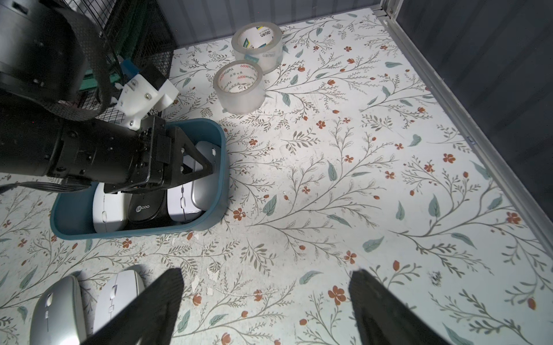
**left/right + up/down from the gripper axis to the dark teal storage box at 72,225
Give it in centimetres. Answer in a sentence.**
It's 28.3 cm left and 10.3 cm down.

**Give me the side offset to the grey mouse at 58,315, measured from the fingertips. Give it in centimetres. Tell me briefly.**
Estimate: 26.7 cm left.

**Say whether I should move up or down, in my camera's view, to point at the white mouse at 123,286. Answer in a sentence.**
The gripper should go down.

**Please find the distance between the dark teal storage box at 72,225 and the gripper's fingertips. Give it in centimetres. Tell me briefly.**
About 33.6 cm.

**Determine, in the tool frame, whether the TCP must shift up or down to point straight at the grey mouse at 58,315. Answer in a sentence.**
Shift down.

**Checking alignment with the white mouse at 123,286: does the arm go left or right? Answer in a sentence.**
The answer is left.

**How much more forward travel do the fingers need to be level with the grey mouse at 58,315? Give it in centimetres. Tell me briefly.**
Roughly 7.7 cm.

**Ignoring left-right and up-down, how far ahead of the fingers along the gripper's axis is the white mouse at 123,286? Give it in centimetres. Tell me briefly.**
Approx. 9.8 cm.

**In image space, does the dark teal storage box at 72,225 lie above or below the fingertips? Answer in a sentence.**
The dark teal storage box at 72,225 appears above the fingertips in the photo.

